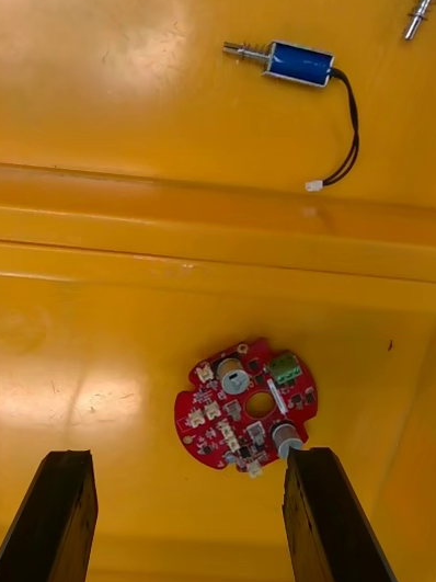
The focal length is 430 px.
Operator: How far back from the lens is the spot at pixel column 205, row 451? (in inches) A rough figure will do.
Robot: about 11 inches
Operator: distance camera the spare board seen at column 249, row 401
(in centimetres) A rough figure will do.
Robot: about 28 centimetres
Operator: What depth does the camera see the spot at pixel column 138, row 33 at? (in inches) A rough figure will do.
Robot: about 8 inches
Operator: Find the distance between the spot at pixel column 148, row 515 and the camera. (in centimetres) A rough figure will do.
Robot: about 32 centimetres
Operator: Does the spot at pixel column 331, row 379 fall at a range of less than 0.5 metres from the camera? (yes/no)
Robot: yes
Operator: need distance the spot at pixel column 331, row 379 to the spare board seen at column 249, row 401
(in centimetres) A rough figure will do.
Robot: about 5 centimetres
